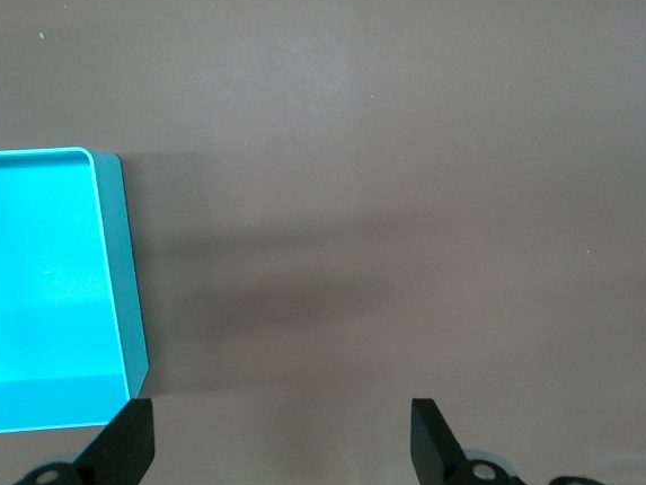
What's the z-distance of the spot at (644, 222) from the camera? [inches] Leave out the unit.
24
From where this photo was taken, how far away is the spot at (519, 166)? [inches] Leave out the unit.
23
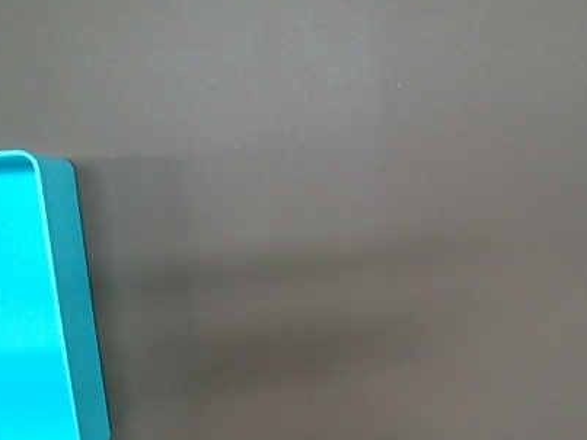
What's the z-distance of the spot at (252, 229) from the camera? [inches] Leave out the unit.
22
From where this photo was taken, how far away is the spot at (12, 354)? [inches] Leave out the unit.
23
